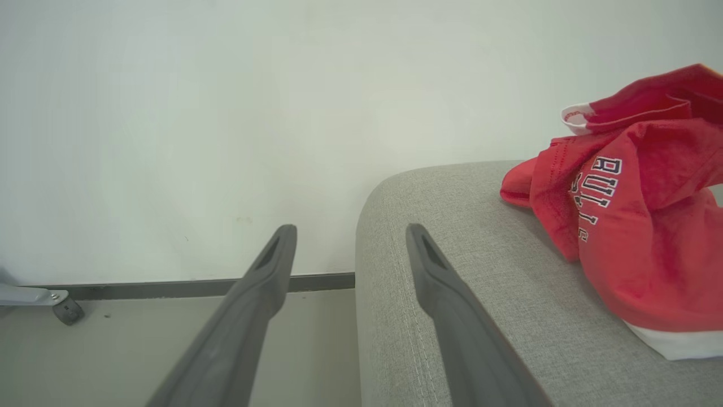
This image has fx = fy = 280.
(1) Where in the image do you see the small caster, and how far from the camera (in mm)? It may not be in the frame, in which case answer 'null'.
Solution: (68,309), 608 mm
(2) From the camera, how far is the seat seen at (452,226), in mm? It may not be in the frame, in which case answer 'null'.
Solution: Approximately 285 mm.
(3) Can you tell how far the pale wall seen at (198,112) is from the camera, in mm? It may not be in the frame, in which case answer 'null'.
Solution: 446 mm or so.
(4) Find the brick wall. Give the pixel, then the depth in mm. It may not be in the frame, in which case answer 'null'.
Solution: null
